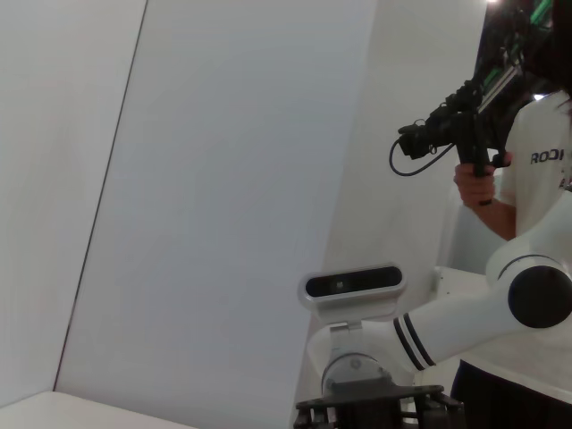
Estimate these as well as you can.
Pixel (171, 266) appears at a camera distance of 89 cm.
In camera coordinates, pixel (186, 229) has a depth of 90 cm.
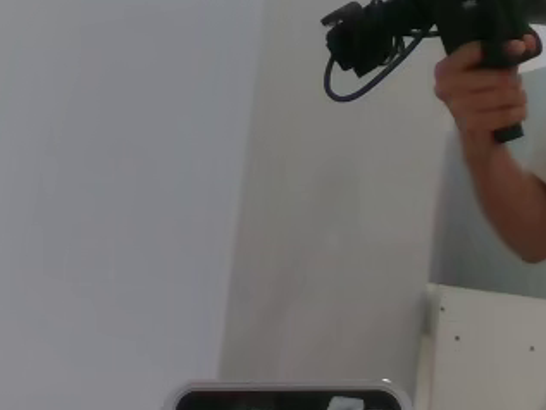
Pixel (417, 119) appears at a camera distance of 195 cm.
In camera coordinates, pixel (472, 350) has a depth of 177 cm.
